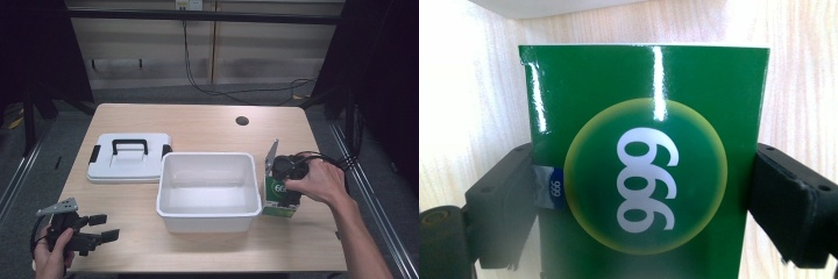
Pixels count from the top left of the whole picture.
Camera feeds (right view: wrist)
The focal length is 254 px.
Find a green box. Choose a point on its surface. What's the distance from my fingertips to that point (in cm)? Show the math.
Where the fingertips would meet: pixel (638, 153), depth ≈ 11.2 cm
Green box: pixel (646, 105), depth ≈ 7.9 cm
Ahead = object depth − fingertip depth = 7.9 − 11.2 = -3.3 cm
Right of the fingertips ≈ 0.0 cm
Down from the fingertips ≈ -1.7 cm
Straight-line distance = √(ahead² + right² + down²) = √((-3.3)² + 0.0² + (-1.7)²) = 3.7 cm
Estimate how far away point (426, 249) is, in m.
0.052
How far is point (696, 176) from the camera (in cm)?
8.4
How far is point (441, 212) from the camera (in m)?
0.064
